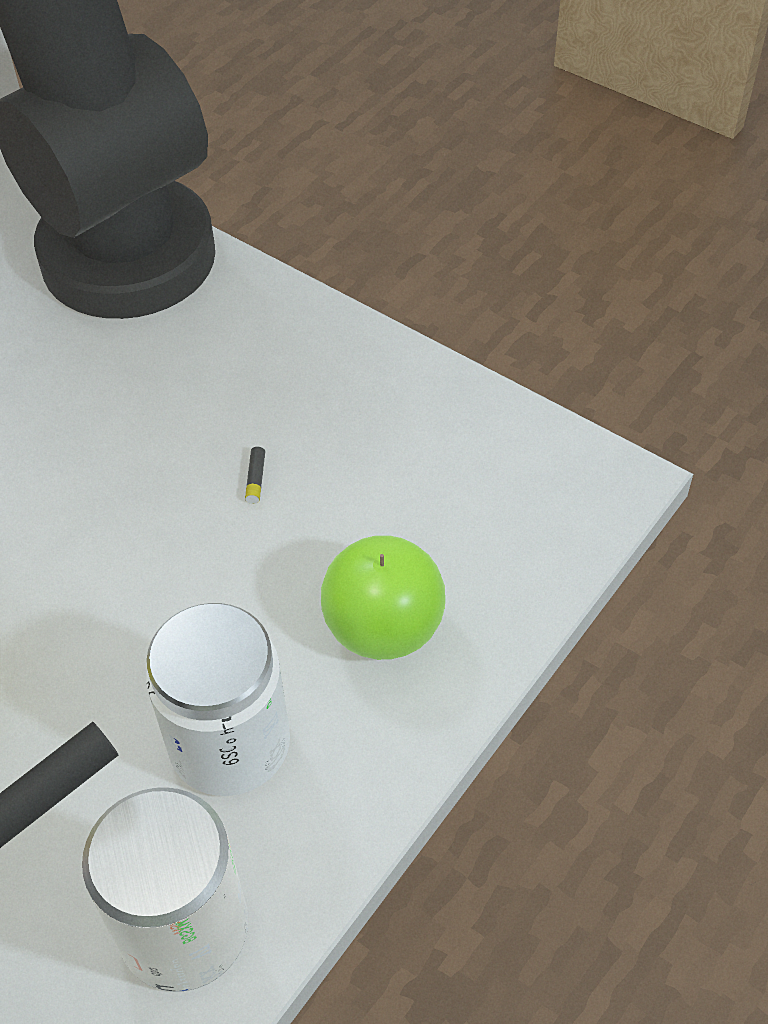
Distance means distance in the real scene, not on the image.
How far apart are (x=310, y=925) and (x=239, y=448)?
0.356 metres

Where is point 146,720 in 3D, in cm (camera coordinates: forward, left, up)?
(84.7, 14.9, -13.1)

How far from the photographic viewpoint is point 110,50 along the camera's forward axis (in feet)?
3.048

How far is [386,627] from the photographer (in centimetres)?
82.0

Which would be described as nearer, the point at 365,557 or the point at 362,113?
the point at 365,557

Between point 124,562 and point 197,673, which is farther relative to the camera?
point 124,562

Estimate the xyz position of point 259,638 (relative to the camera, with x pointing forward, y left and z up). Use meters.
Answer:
(0.754, 0.070, -0.071)

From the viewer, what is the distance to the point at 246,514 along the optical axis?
0.942 m

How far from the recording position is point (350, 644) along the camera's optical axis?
837mm

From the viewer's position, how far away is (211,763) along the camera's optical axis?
2.541 ft

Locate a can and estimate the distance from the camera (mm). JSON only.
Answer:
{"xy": [167, 888], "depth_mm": 668}

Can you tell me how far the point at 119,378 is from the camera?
3.346ft

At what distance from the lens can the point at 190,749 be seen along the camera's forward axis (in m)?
0.765

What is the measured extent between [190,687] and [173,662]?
0.019 meters

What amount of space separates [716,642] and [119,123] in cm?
94.4

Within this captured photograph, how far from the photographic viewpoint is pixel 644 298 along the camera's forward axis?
6.248 ft

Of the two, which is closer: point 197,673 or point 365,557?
point 197,673

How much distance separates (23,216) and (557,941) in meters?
0.864

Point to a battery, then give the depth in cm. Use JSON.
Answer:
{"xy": [255, 475], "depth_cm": 94.9}
